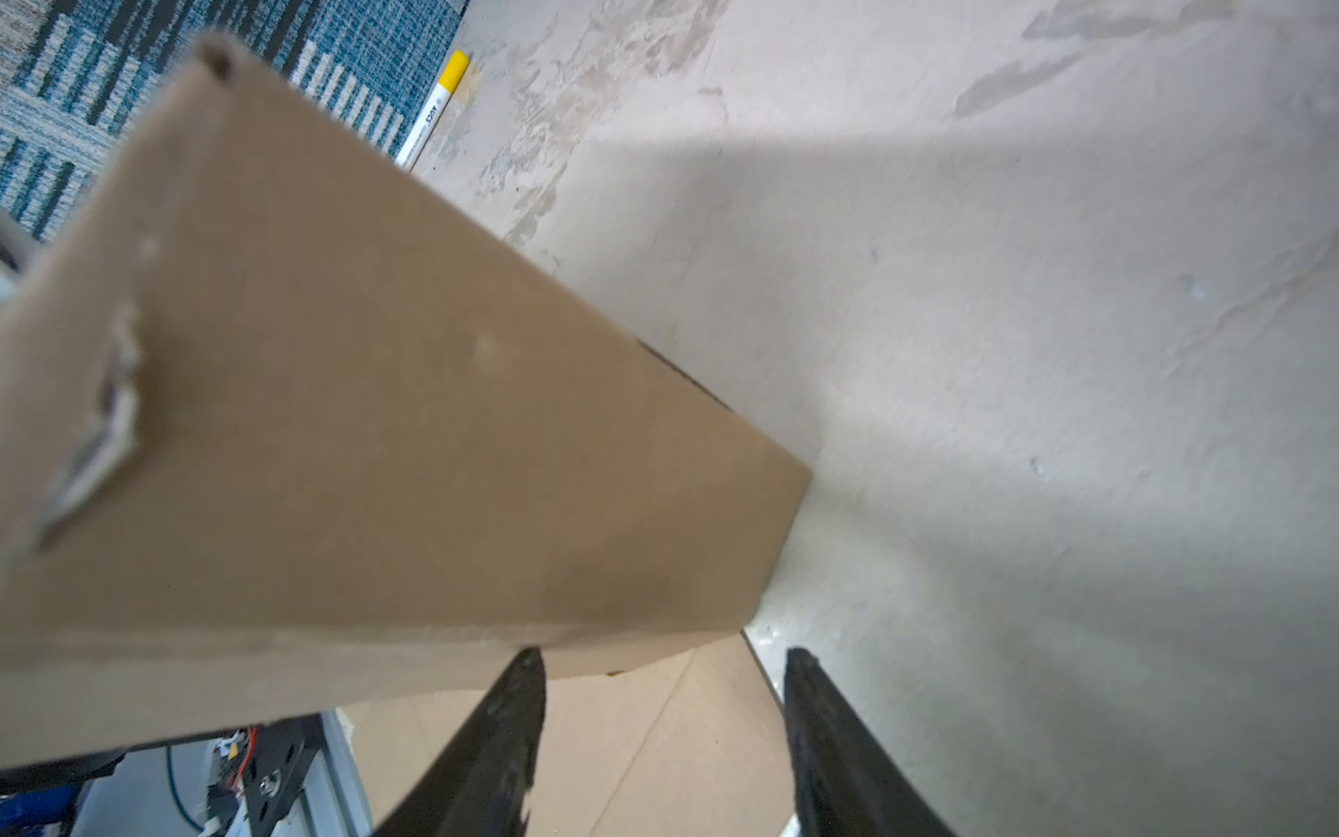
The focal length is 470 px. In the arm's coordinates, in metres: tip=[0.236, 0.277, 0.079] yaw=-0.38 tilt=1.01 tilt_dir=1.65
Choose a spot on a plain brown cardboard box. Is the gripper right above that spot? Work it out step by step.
Plain brown cardboard box: pixel (425, 480)
Where the gripper would land: (791, 665)
Error right in the image ~ -0.004 m
Error up in the image ~ 0.026 m
Image right, in the arm's axes = (cos(yaw), sin(yaw)) = (cos(-0.38), sin(-0.38)) = (0.929, -0.371)
Image up, in the arm's axes = (-sin(yaw), cos(yaw)) = (0.371, 0.929)
Move = error right * image right + error up * image up = -0.004 * (0.929, -0.371) + 0.026 * (0.371, 0.929) = (0.006, 0.026) m
New position = tip + move = (0.236, 0.277) + (0.006, 0.026) = (0.242, 0.303) m
Distance to move = sqrt(0.006**2 + 0.026**2) = 0.027 m
Lined up (within 0.02 m)? 0.027 >= 0.02, so no
